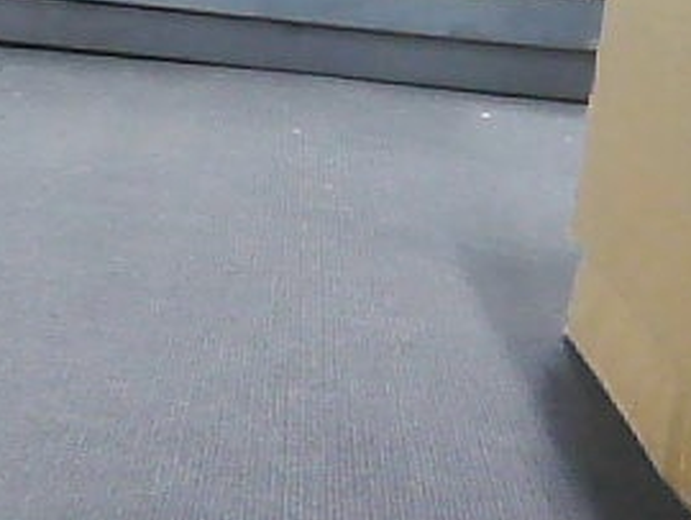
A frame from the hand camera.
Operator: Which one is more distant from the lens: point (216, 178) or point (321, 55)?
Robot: point (321, 55)
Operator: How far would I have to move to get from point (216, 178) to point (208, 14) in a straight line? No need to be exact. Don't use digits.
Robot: twenty-seven centimetres
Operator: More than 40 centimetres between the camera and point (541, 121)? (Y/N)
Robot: Y
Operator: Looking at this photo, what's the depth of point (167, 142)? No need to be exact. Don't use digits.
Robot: seventy-nine centimetres
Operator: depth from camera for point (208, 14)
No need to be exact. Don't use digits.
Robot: ninety-six centimetres
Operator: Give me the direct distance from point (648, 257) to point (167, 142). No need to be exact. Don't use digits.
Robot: thirty-nine centimetres
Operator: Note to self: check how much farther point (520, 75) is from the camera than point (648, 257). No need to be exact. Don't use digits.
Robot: fifty-two centimetres
